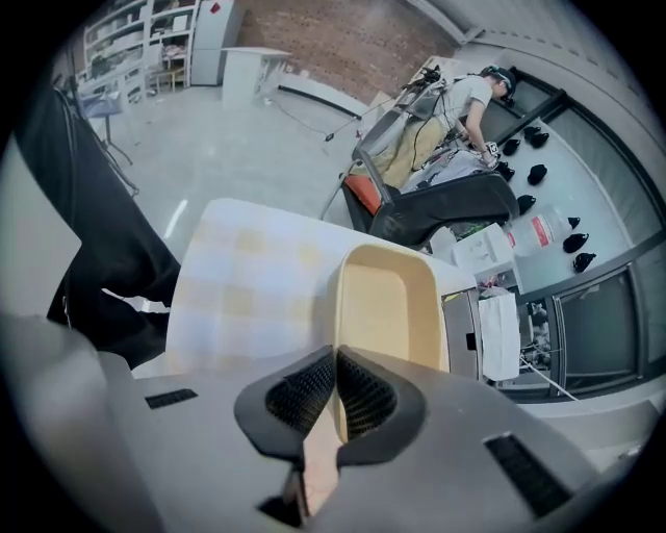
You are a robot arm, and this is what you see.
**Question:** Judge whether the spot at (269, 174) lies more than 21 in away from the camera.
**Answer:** yes

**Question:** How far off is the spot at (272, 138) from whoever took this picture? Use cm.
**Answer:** 154.2 cm, roughly.

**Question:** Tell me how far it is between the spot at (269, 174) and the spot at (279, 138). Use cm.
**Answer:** Roughly 73.6 cm in a straight line.

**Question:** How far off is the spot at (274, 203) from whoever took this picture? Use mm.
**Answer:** It's 1265 mm away.

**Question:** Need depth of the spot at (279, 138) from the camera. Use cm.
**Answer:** Around 159.0 cm.

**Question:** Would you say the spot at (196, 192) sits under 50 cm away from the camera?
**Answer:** no

